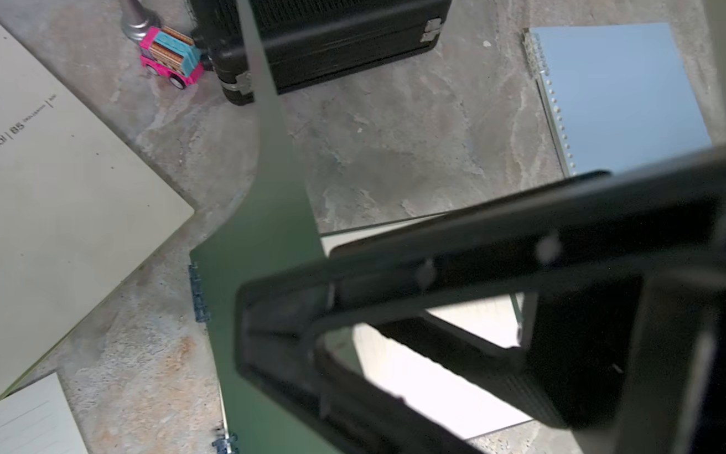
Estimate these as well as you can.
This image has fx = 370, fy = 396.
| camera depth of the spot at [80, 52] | 14 in |
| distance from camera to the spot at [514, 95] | 15 in |
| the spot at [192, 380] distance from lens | 11 in |
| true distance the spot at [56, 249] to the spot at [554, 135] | 18 in |
